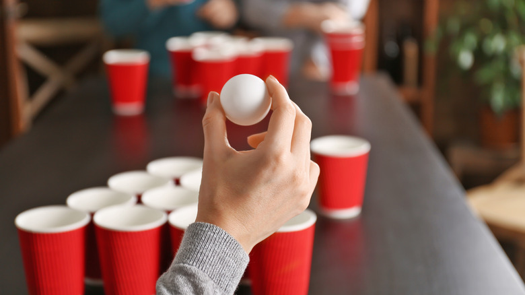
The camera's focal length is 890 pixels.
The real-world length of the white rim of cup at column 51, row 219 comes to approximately seven centimetres.
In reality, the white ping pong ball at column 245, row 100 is four centimetres wide.
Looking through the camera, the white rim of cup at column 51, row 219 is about eighty-eight centimetres away.
